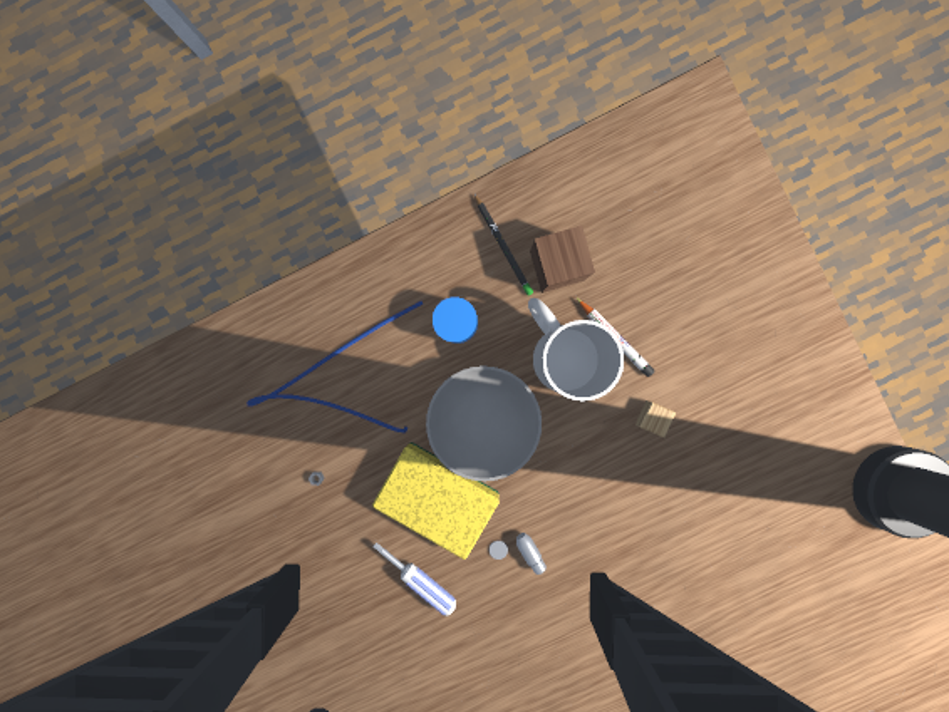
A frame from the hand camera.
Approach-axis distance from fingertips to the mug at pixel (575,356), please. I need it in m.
about 0.29 metres
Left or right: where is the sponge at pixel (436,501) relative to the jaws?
left
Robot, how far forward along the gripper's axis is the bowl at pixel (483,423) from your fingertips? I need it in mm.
about 296 millimetres
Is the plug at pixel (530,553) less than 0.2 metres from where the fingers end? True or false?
false
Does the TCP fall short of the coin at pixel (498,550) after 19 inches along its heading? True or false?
false
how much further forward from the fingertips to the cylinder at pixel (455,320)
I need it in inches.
about 10 inches
